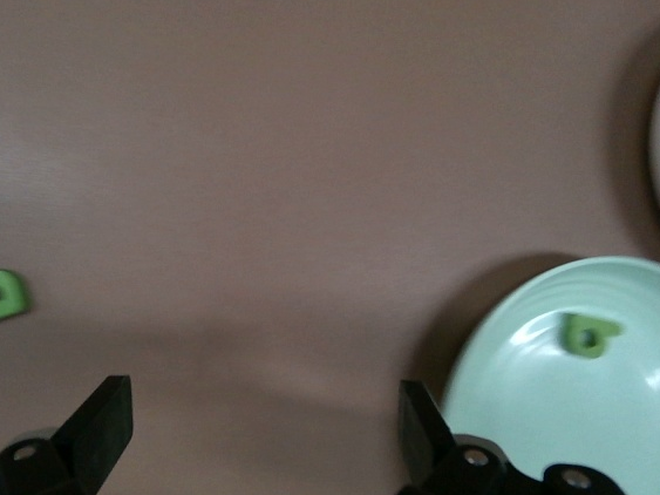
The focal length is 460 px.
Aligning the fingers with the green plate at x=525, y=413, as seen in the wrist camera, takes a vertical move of 0.050 metres down.
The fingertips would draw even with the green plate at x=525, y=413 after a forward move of 0.088 metres.
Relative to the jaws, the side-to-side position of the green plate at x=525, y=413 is 0.142 metres right.
